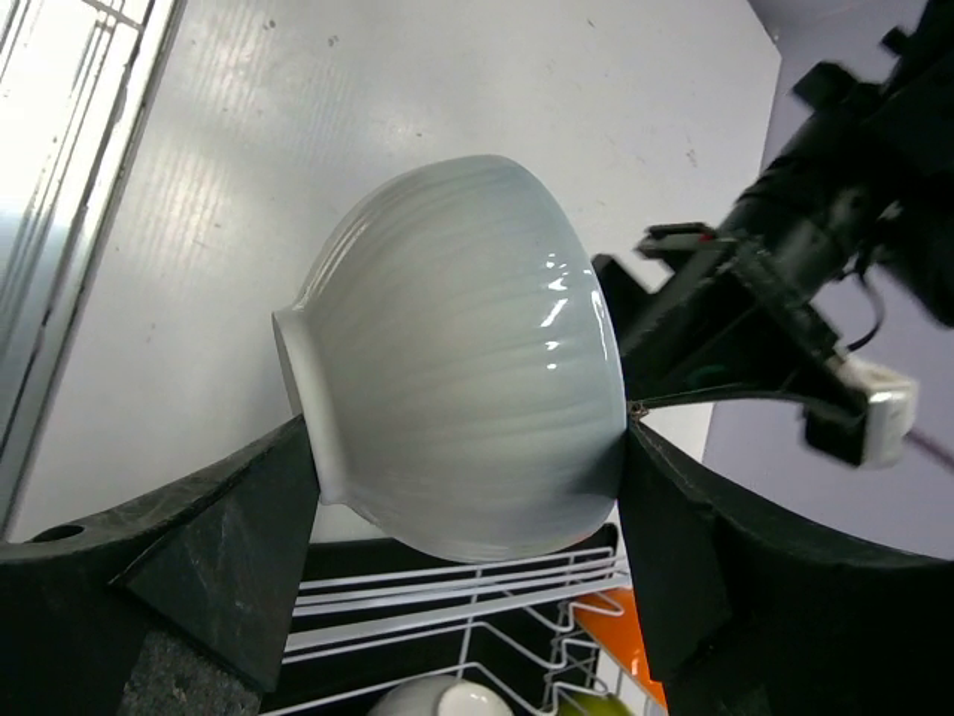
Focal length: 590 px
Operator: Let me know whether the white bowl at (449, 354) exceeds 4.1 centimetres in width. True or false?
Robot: true
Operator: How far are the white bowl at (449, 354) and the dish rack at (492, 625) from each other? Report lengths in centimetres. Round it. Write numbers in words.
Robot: thirty-eight centimetres
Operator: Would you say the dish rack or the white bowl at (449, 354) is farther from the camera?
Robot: the dish rack
